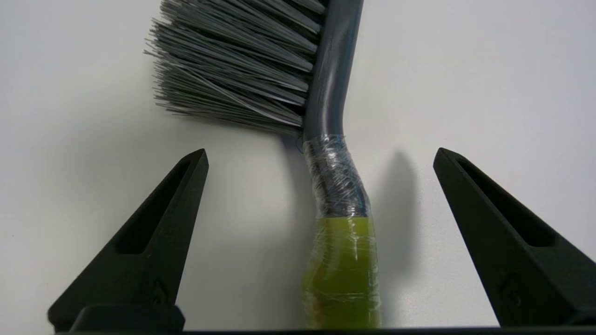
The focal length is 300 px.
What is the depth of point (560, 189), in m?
0.143
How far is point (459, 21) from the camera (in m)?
0.166
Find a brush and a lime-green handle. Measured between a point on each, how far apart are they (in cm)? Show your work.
Brush: at (253, 55), depth ≈ 11.3 cm
Lime-green handle: at (340, 282), depth ≈ 10.0 cm
Difference in the image plane ≈ 8.7 cm
Depth difference = 11.3 − 10.0 = 1.3 cm
Straight-line distance = √(difference in the image plane² + depth difference²) = √(8.7² + 1.3²) = 8.8 cm
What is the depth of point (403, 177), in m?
0.141
